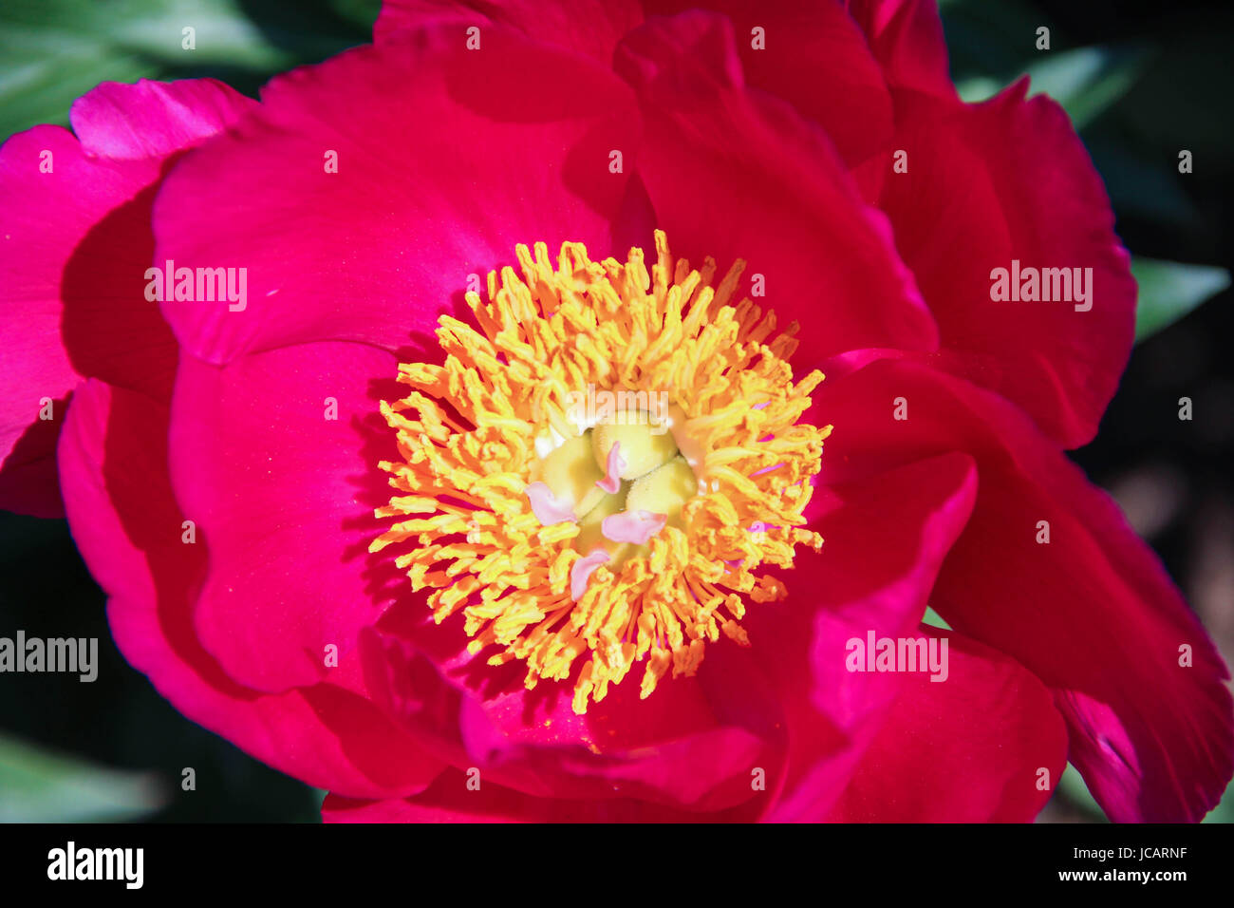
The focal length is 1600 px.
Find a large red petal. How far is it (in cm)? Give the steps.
Pixel: (396, 189)
Opposite edges: (159, 259), (633, 107)
Apparent span = √((633 - 159)² + (259 - 107)²) = 498 px
Real span ≈ 5.1 cm
Depth = focal length · real span / apparent span = 1600 · 5.1 / 498 = 16.4 cm
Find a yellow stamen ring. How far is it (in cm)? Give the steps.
Pixel: (662, 472)
Opposite edges: (469, 650), (743, 264)
Apparent span = √((743 - 469)² + (650 - 264)²) = 473 px
Real span ≈ 5.1 cm
Depth = focal length · real span / apparent span = 1600 · 5.1 / 473 = 17.3 cm
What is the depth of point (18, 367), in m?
0.166
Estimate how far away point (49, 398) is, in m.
0.167
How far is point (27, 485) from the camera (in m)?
0.170
